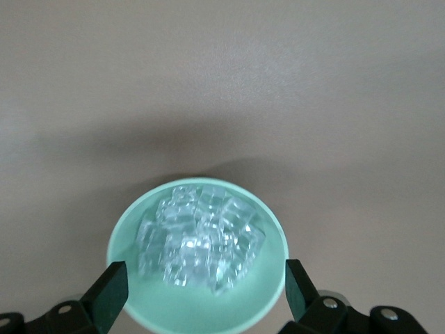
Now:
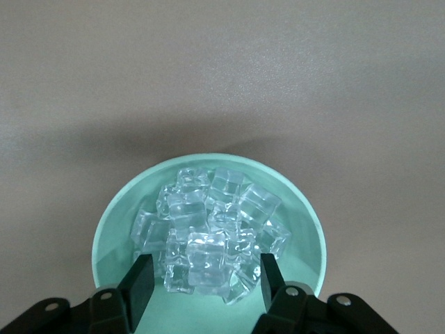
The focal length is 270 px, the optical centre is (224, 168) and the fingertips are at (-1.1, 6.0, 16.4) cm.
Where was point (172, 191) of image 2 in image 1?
[168, 205]
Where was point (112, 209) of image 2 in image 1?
[122, 222]
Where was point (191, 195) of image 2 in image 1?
[183, 208]
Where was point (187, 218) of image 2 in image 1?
[180, 226]
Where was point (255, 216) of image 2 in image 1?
[235, 223]
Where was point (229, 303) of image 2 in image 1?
[216, 293]
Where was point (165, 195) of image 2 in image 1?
[162, 208]
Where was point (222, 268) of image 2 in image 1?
[208, 265]
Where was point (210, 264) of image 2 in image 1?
[198, 263]
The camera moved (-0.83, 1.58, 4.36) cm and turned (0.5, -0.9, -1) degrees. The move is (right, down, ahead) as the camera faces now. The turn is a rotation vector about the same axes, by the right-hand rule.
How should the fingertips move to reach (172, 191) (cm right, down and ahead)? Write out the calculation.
In image 1: (168, 205)
Lens distortion: small
With the camera's turn undone = (168, 205) rotated by (-0.5, 0.9, 1) degrees = (172, 206)
Parallax in y = 206 - 191 = 15 px
Pixels from centre = 206 - 168 = 38 px
Depth = (focal length * move down - pixels from centre * move ahead) / parallax = (270 * 1.58 - 38 * 4.36) / 15 = (426.6 - 165.68) / 15 = 260.92 / 15 = 17.4 cm
Right of the camera = (x - centre x) * depth / focal length = (172 - 224) * 17.4 / 270 = -3.4 cm
Down from the camera = (y - centre y) * depth / focal length = (191 - 168) * 17.4 / 270 = 1.5 cm
Offset = (right, down, depth) - fingertips = (-3.4, 1.5, 17.4) - (-1.1, 6.0, 16.4) = (-2.3, -4.5, 1.0) cm
Would closing now pinch that exact spot? no
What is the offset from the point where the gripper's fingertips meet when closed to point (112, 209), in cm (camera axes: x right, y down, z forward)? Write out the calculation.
In image 1: (122, 222)
Lens distortion: small
With the camera's turn undone = (122, 222) rotated by (-0.5, 0.9, 1) degrees = (126, 222)
Parallax in x = 126 - 112 = 14 px
Pixels from centre = 126 - 224 = -98 px
Depth = (focal length * move right - pixels from centre * move ahead) / parallax = (270 * (-0.83) - (-98) * 4.36) / 14 = (-224.1 - (-427.28)) / 14 = 203.18 / 14 = 14.5 cm
Right of the camera = (x - centre x) * depth / focal length = (112 - 224) * 14.5 / 270 = -6.0 cm
Down from the camera = (y - centre y) * depth / focal length = (209 - 168) * 14.5 / 270 = 2.2 cm
Offset = (right, down, depth) - fingertips = (-6.0, 2.2, 14.5) - (-1.1, 6.0, 16.4) = (-4.9, -3.8, -1.9) cm
Would closing now pinch that exact spot? no
